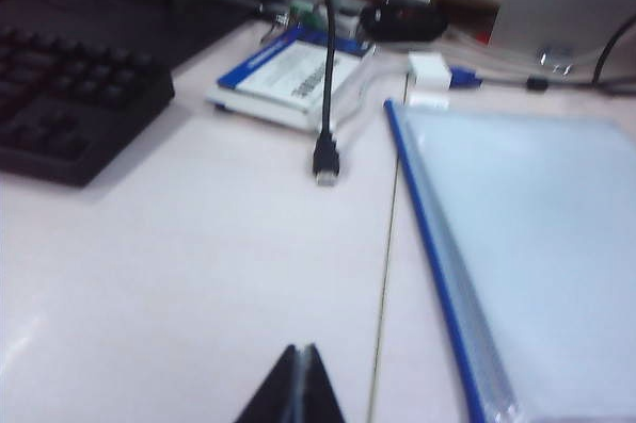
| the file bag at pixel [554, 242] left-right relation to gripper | right |
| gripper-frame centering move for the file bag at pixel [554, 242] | right 15.1 cm, down 13.0 cm |
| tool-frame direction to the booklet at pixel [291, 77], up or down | down |
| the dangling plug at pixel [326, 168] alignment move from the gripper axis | left 1.0 cm, down 9.4 cm |
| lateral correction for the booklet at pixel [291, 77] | left |
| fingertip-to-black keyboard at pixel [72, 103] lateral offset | left 19.0 cm |
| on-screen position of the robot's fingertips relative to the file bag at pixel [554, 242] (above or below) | below |
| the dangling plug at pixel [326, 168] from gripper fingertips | 26.5 cm |
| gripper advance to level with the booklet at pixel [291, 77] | 36.3 cm |
